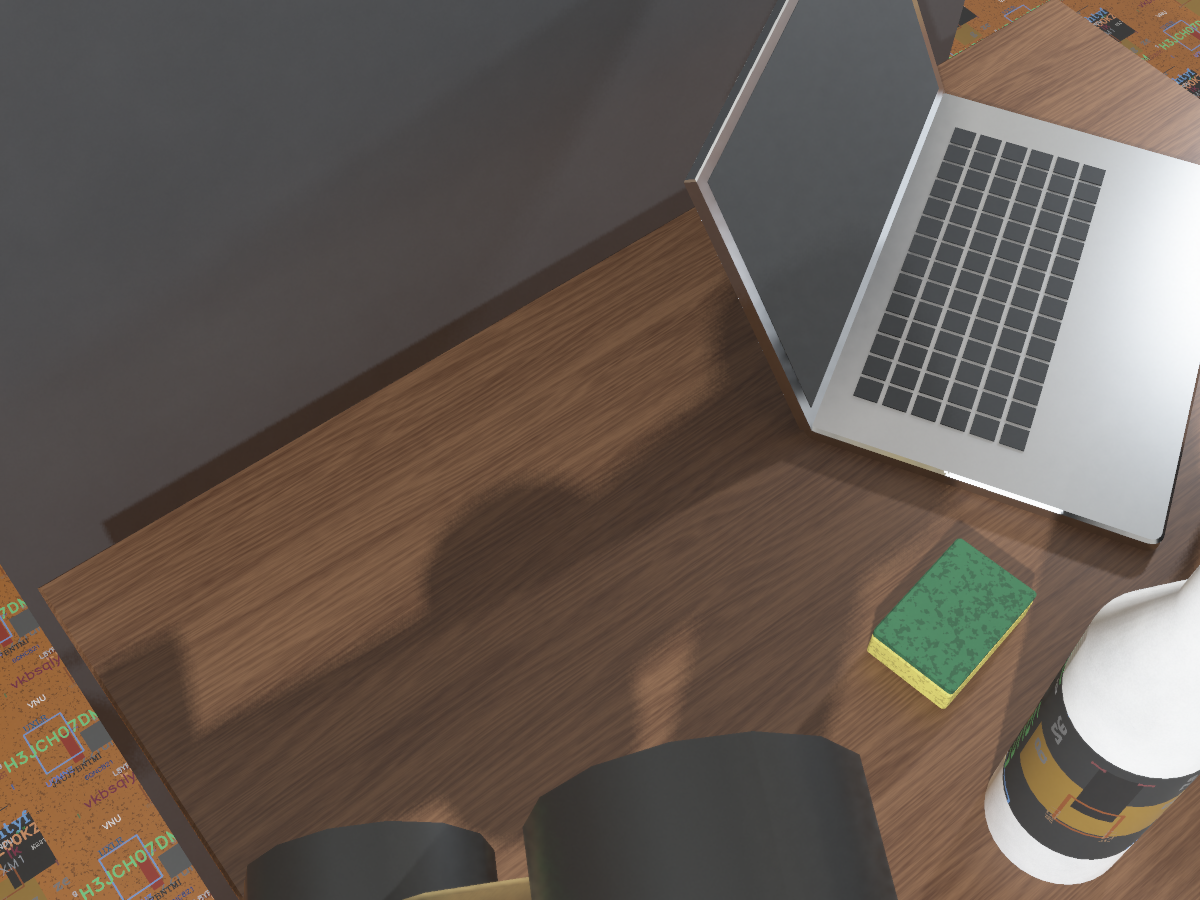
**Question:** Where along the depth axis is the surface at (984, 421), counting from the camera?
(a) 0.45 meters
(b) 0.22 meters
(c) 0.93 meters
(d) 0.11 meters
**Answer:** c

**Question:** Quick one: depth of the surface at (901, 5)?
(a) 0.56 meters
(b) 1.02 meters
**Answer:** b

**Question:** Of the laptop at (957, 272) and the sponge at (950, 622), which has the smaller depth?
(a) the laptop
(b) the sponge
**Answer:** b

**Question:** From the camera, how far is the surface at (1194, 79)?
(a) 2.41 meters
(b) 1.30 meters
**Answer:** a

**Question:** Compute the depth of the surface at (963, 263) in camera coordinates.
(a) 0.65 meters
(b) 1.00 meters
(c) 1.56 meters
(d) 2.43 meters
**Answer:** b

**Question:** Depth of the surface at (1039, 691) from the viewer?
(a) 0.39 meters
(b) 1.79 meters
(c) 0.84 meters
(d) 3.82 meters
**Answer:** c

**Question:** The surface at (1194, 79) and the laptop at (957, 272): distance?
(a) 1.66 meters
(b) 3.34 meters
**Answer:** a

